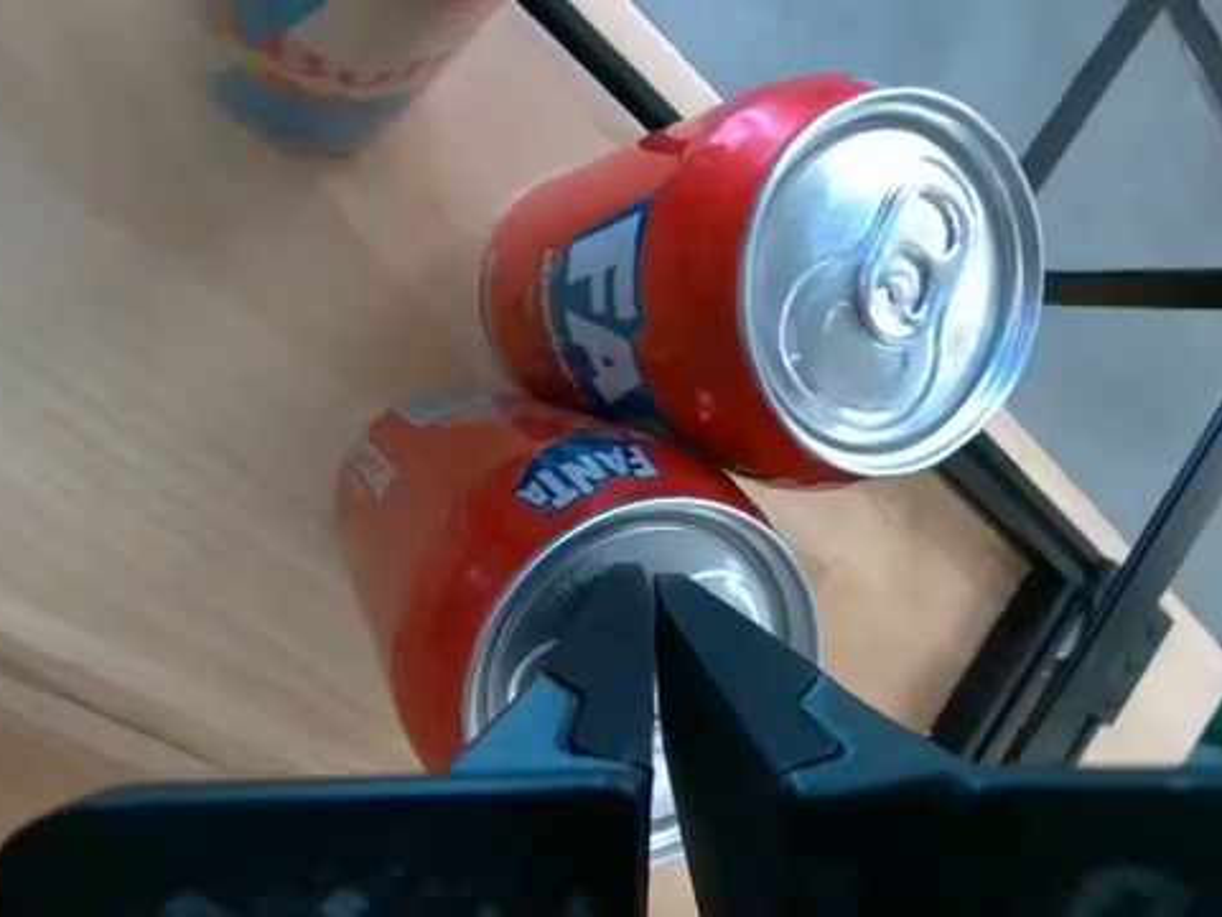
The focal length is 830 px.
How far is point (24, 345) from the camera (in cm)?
18.4
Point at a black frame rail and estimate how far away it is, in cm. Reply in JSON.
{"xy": [1078, 632], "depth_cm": 37.8}
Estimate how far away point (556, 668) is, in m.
0.074
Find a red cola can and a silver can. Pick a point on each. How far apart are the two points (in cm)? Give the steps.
Red cola can: pixel (762, 284), depth ≈ 11.2 cm
Silver can: pixel (892, 250), depth ≈ 11.9 cm
Offset in the image plane ≈ 2.1 cm
Depth offset = 11.9 − 11.2 = 0.7 cm
Straight-line distance = √(offset in the image plane² + depth offset²) = √(2.1² + 0.7²) = 2.2 cm
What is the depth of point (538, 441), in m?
0.134
